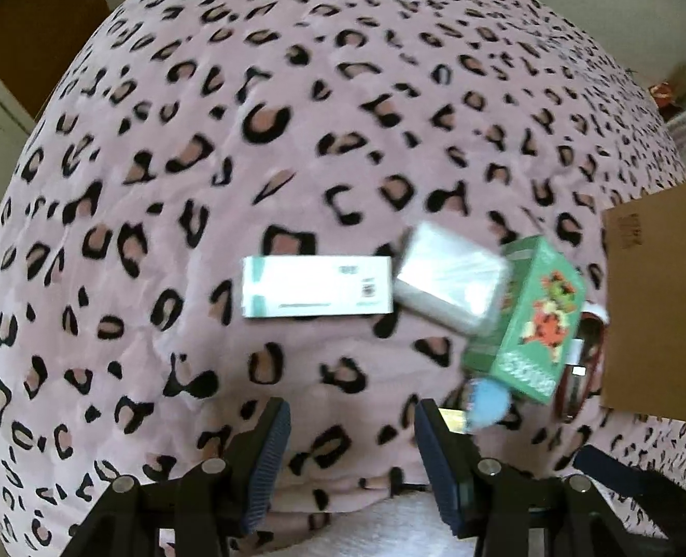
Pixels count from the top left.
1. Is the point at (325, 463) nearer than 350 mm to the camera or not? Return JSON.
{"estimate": true}
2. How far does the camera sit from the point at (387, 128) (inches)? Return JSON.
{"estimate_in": 9.7}
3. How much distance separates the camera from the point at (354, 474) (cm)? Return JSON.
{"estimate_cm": 19.7}
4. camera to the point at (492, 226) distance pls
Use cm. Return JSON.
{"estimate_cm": 24.4}
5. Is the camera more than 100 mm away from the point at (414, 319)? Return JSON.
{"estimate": true}
